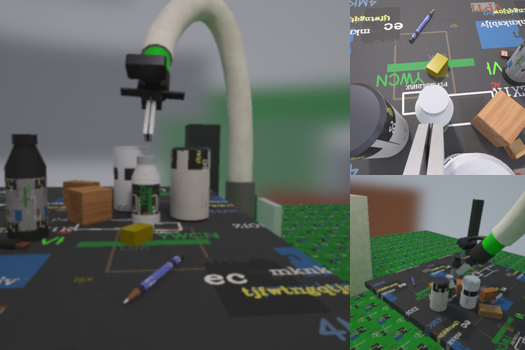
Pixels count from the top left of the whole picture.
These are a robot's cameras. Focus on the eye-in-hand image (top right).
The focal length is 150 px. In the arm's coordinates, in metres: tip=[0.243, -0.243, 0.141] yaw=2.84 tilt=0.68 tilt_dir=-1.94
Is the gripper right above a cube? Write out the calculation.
Cube: at (501, 120)
Going straight down, the gripper lands at: (435, 146)
Gap right in the picture ~ 0.088 m
Gap up in the picture ~ 0.027 m
Picture right, in the arm's axes = (cos(yaw), sin(yaw)) = (cos(2.84), sin(2.84)) = (-0.955, 0.297)
Picture up, in the arm's axes = (-sin(yaw), cos(yaw)) = (-0.297, -0.955)
Move = gap right * picture right + gap up * picture up = 0.088 * (-0.955, 0.297) + 0.027 * (-0.297, -0.955) = (-0.092, 0.000) m
Goal = tip + move = (0.243, -0.243) + (-0.092, 0.000) = (0.151, -0.243) m
Distance to move = sqrt((-0.092)**2 + 0.000**2) = 0.092 m
Lined up (within 0.02 m)? 0.092 >= 0.02, so no
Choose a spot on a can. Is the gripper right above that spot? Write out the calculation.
Can: at (355, 125)
Going straight down, the gripper lands at: (435, 146)
Gap right in the picture ~ -0.063 m
Gap up in the picture ~ 0.013 m
Picture right, in the arm's axes = (cos(yaw), sin(yaw)) = (cos(2.84), sin(2.84)) = (-0.955, 0.297)
Picture up, in the arm's axes = (-sin(yaw), cos(yaw)) = (-0.297, -0.955)
Move = gap right * picture right + gap up * picture up = -0.063 * (-0.955, 0.297) + 0.013 * (-0.297, -0.955) = (0.056, -0.031) m
Goal = tip + move = (0.243, -0.243) + (0.056, -0.031) = (0.299, -0.274) m
Distance to move = sqrt(0.056**2 + (-0.031)**2) = 0.064 m
Lined up (within 0.02 m)? 0.064 >= 0.02, so no
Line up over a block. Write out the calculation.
Block: at (437, 65)
Going straight down, the gripper lands at: (435, 146)
Gap right in the picture ~ 0.006 m
Gap up in the picture ~ 0.134 m
Picture right, in the arm's axes = (cos(yaw), sin(yaw)) = (cos(2.84), sin(2.84)) = (-0.955, 0.297)
Picture up, in the arm's axes = (-sin(yaw), cos(yaw)) = (-0.297, -0.955)
Move = gap right * picture right + gap up * picture up = 0.006 * (-0.955, 0.297) + 0.134 * (-0.297, -0.955) = (-0.046, -0.126) m
Goal = tip + move = (0.243, -0.243) + (-0.046, -0.126) = (0.197, -0.369) m
Distance to move = sqrt((-0.046)**2 + (-0.126)**2) = 0.134 m
Lined up to begin with (within 0.02 m)? 0.134 >= 0.02, so no
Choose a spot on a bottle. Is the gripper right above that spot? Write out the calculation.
Bottle: at (434, 106)
Going straight down, the gripper lands at: (435, 146)
Gap right in the picture ~ 0.002 m
Gap up in the picture ~ 0.031 m
Picture right, in the arm's axes = (cos(yaw), sin(yaw)) = (cos(2.84), sin(2.84)) = (-0.955, 0.297)
Picture up, in the arm's axes = (-sin(yaw), cos(yaw)) = (-0.297, -0.955)
Move = gap right * picture right + gap up * picture up = 0.002 * (-0.955, 0.297) + 0.031 * (-0.297, -0.955) = (-0.011, -0.029) m
Goal = tip + move = (0.243, -0.243) + (-0.011, -0.029) = (0.232, -0.272) m
Distance to move = sqrt((-0.011)**2 + (-0.029)**2) = 0.031 m
Lined up (within 0.02 m)? 0.031 >= 0.02, so no
